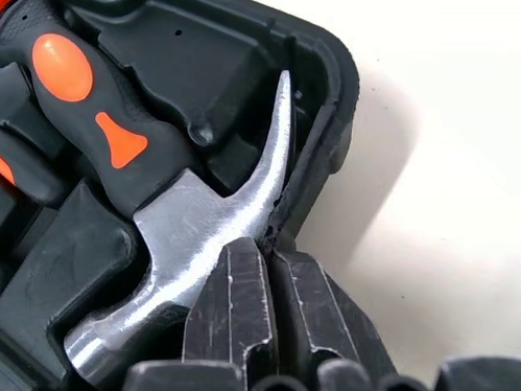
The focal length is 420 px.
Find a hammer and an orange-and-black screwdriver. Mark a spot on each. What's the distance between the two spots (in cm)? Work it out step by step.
Hammer: pixel (187, 225), depth ≈ 9.7 cm
Orange-and-black screwdriver: pixel (147, 162), depth ≈ 10.3 cm
Gap in the image plane ≈ 1.9 cm
Depth gap = 10.3 − 9.7 = 0.6 cm
Distance = √(gap in the image plane² + depth gap²) = √(1.9² + 0.6²) = 2.0 cm
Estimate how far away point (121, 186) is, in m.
0.10
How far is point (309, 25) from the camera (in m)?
0.10
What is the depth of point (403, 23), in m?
0.14
